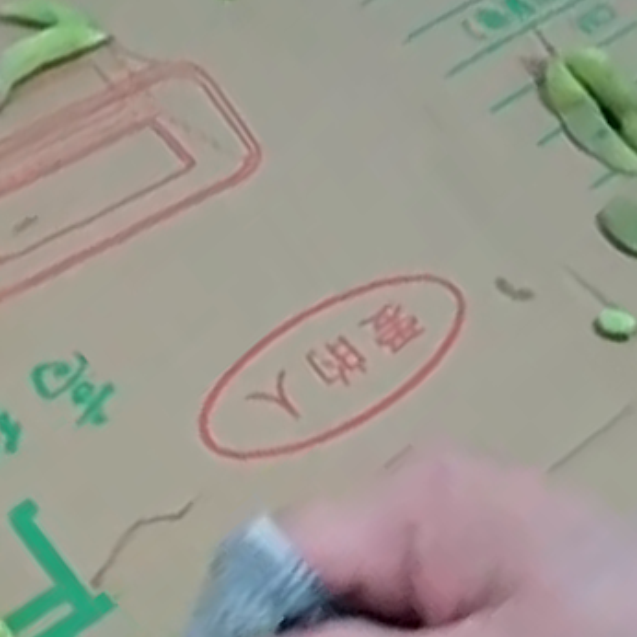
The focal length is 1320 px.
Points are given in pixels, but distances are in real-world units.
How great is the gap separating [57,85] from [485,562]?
267 millimetres

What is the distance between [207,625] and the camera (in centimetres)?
26.1

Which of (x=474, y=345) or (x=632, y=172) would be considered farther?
(x=632, y=172)

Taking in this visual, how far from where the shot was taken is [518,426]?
38.3 centimetres

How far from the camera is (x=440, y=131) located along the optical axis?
0.459m

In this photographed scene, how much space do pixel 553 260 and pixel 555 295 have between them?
1.3 cm

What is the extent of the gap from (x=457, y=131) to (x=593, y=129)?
0.046m

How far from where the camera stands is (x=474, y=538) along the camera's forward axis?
255mm

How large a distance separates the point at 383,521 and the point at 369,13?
27.1cm

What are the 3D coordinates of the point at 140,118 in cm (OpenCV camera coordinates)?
(-6.1, -6.8, 45.2)

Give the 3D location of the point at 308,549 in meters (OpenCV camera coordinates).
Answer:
(-0.002, 0.047, 0.264)

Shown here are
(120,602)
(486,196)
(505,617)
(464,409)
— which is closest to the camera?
(505,617)

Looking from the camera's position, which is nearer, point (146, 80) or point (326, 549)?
point (326, 549)

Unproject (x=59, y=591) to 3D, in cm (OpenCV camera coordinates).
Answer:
(-6.8, 7.2, 34.2)

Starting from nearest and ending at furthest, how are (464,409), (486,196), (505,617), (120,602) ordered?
(505,617) → (120,602) → (464,409) → (486,196)

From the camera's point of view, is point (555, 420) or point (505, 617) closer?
point (505, 617)

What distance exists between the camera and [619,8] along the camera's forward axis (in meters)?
0.498

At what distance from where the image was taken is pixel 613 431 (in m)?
0.388

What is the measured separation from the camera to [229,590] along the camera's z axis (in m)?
0.263

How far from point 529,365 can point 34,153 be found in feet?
0.579

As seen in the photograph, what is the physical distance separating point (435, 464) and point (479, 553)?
20 mm

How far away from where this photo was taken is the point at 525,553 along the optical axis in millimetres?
253

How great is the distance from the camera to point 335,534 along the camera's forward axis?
262 millimetres
